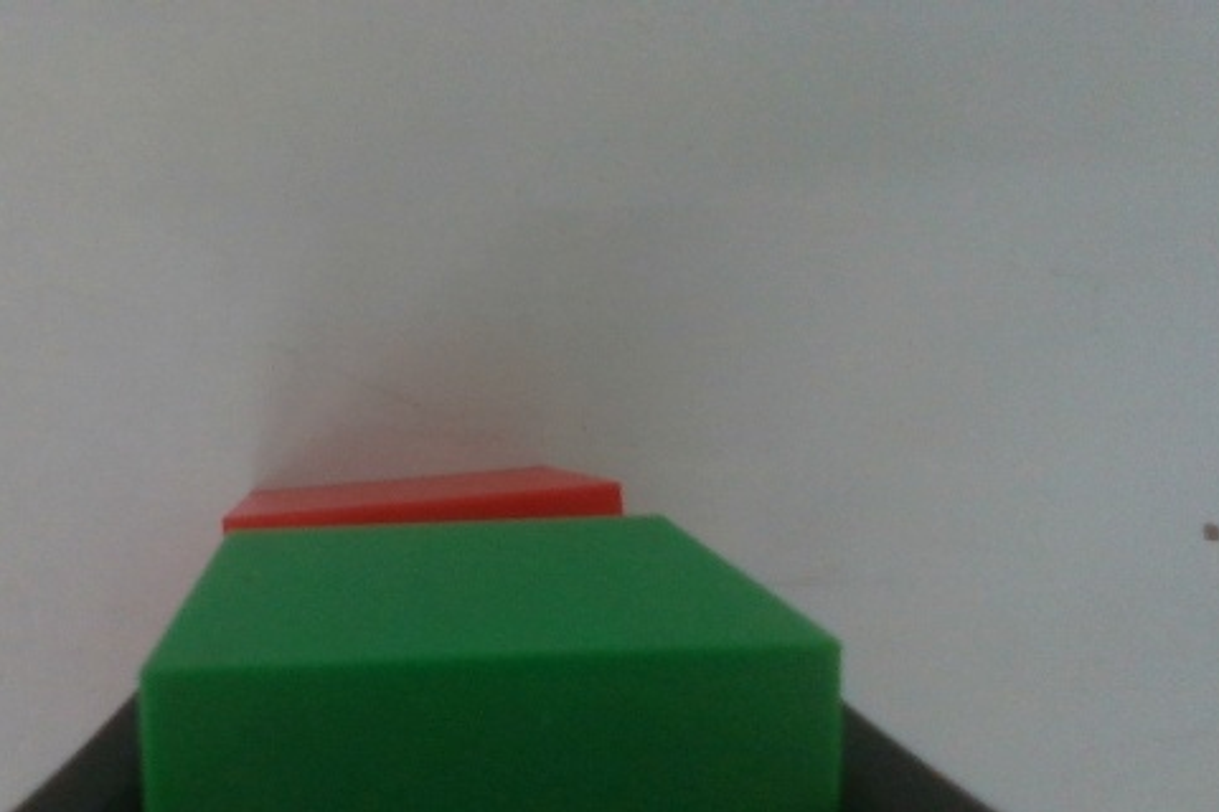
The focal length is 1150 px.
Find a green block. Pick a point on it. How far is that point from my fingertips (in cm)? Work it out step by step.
Where the fingertips would meet: pixel (493, 738), depth ≈ 11.9 cm
Green block: pixel (493, 706), depth ≈ 8.6 cm
Forward = object depth − fingertip depth = 8.6 − 11.9 = -3.3 cm
Right of the fingertips ≈ -0.1 cm
Down from the fingertips ≈ -1.0 cm
Straight-line distance = √(forward² + right² + down²) = √((-3.3)² + (-0.1)² + (-1.0)²) = 3.4 cm
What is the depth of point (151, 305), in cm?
18.6
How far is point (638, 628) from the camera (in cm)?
9.5
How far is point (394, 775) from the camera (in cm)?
8.5
